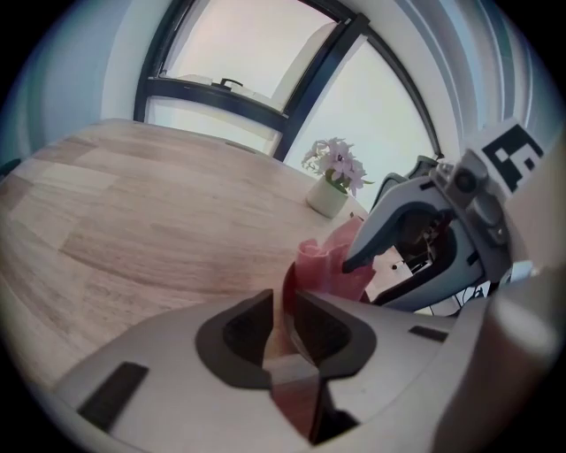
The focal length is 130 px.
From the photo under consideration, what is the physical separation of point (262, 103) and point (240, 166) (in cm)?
55.9

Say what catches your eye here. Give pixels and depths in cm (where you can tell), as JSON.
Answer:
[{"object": "flower pot", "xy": [328, 190], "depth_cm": 32.3}, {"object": "dark red bowl", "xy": [290, 280]}]

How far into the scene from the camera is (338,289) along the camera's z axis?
0.125m

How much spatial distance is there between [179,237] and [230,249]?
6.3cm

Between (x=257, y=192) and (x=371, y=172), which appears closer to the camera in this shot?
(x=257, y=192)

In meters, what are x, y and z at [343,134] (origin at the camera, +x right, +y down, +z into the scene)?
(0.410, -0.619, 0.756)

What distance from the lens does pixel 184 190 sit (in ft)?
0.610

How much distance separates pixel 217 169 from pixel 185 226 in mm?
187

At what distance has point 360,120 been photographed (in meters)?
0.697

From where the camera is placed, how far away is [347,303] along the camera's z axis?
0.234 ft

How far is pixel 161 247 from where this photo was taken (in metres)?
0.115

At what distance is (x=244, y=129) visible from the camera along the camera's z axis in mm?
669

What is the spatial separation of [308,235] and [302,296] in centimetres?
17.0

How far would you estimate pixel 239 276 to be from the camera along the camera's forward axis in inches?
5.51

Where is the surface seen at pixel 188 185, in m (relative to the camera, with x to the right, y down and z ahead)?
(-0.163, -0.069, 0.198)

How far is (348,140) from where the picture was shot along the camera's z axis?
789mm

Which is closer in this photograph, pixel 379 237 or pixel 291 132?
pixel 379 237

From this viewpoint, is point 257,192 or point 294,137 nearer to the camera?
point 257,192
